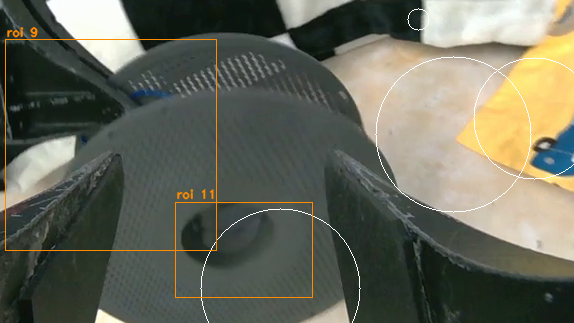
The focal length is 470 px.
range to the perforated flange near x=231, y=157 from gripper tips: 8.3 centimeters.
